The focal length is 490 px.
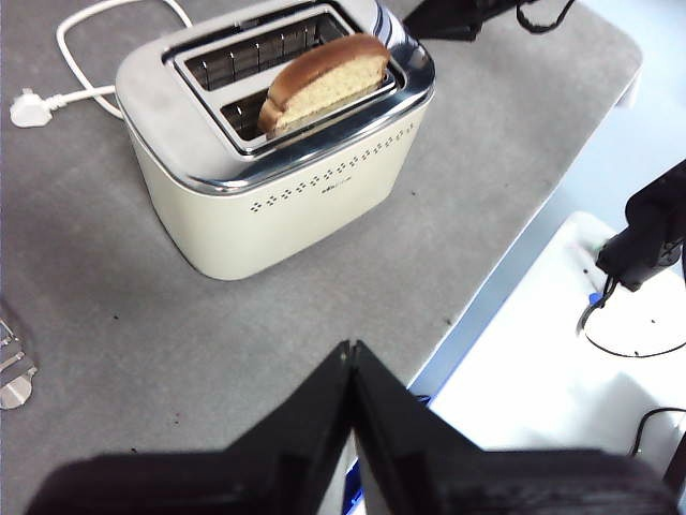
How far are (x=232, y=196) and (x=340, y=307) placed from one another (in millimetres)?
203

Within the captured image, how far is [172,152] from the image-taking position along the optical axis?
341 millimetres

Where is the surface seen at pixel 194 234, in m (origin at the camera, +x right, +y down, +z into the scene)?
(-0.132, -0.020, 0.410)

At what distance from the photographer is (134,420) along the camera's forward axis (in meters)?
0.428

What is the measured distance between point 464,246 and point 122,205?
14.95 inches

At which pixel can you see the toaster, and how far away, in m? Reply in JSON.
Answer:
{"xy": [268, 172], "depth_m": 0.349}

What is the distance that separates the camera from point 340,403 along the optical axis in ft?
0.334

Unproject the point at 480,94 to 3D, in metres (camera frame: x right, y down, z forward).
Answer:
(0.182, -0.229, 0.685)

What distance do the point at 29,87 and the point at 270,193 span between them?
39.3 cm

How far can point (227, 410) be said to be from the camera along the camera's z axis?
445 mm

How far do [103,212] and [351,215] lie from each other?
257mm

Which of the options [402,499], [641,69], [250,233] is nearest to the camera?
[402,499]

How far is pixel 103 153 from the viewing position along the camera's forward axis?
540 millimetres

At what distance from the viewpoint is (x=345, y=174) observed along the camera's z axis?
418 millimetres

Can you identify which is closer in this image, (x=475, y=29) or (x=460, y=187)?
(x=460, y=187)

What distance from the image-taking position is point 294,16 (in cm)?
42.7

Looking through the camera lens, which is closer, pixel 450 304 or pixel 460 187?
pixel 450 304

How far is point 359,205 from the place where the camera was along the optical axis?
0.507 metres
